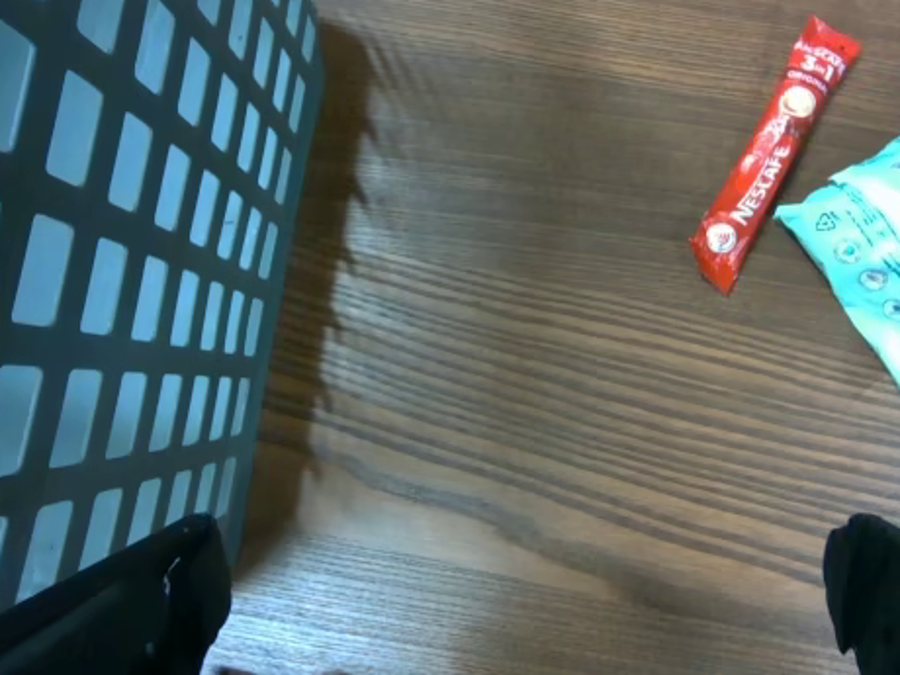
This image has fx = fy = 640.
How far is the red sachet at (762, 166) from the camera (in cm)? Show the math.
Physical size ≈ 15.1 cm
Opposite edges: (704, 275), (836, 31)
Size in the image = √((836 − 704)² + (275 − 31)²) = 277 px
Distance = focal length × physical size / size in the image = 640 × 15.1 / 277 = 34.9 cm
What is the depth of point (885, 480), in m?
0.32
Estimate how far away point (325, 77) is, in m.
0.36
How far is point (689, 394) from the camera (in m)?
0.33
